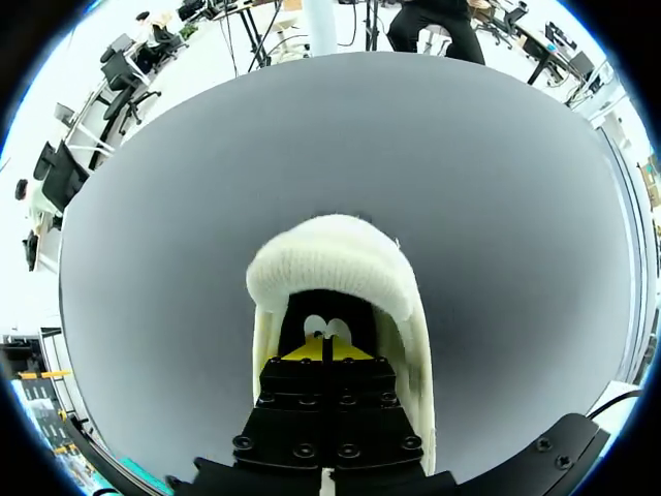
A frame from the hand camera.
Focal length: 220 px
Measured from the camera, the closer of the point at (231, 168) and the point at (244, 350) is the point at (244, 350).
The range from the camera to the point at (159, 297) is 0.179 m.
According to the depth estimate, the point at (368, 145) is 0.180 m from the camera.
